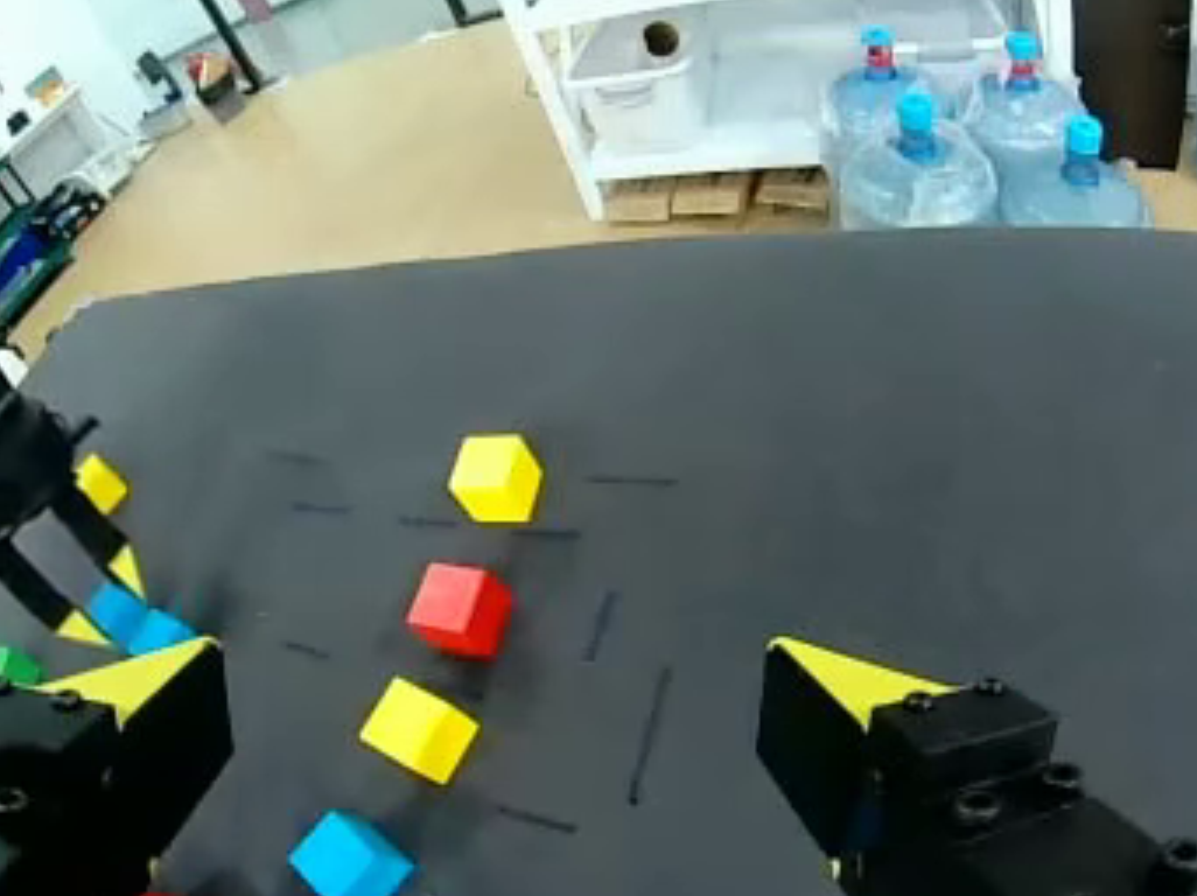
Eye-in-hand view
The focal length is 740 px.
The vertical direction in the picture that takes the red cube near 463,607 to the straddled blue cube near 344,855 is down.
to get centred horizontally in the frame, the straddled blue cube near 344,855 needs to go right.
